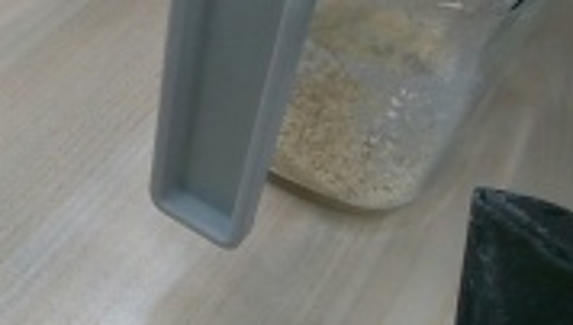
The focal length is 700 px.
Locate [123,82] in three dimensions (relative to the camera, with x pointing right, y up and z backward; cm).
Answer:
(-4.7, 2.3, -19.9)

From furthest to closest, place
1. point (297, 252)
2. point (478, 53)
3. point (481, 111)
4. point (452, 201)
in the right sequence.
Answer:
point (481, 111) → point (452, 201) → point (297, 252) → point (478, 53)

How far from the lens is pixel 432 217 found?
0.188 m

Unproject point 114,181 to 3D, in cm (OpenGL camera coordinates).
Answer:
(-4.4, -0.5, -17.5)

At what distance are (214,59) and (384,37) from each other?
0.040m

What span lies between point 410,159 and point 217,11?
0.072 metres

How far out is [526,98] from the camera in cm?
22.5

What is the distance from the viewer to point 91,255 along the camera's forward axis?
16.0 cm

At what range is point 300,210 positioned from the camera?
180 millimetres

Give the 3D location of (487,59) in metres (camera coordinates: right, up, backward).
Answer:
(0.040, 0.021, -0.153)

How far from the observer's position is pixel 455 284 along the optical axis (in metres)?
0.175

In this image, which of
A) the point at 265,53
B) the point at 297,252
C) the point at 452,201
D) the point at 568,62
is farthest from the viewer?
the point at 568,62

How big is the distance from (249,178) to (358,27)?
3.9cm

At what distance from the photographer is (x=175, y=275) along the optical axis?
6.34 inches

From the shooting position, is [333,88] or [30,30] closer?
[333,88]

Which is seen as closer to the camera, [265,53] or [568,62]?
[265,53]

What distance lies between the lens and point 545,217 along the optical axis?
0.303ft

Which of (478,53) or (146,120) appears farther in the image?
(146,120)

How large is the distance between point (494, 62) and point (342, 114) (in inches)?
1.31

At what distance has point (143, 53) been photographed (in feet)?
0.683

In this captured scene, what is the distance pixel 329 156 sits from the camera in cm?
16.8

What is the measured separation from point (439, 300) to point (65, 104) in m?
0.110

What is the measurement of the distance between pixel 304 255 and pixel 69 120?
0.073 meters
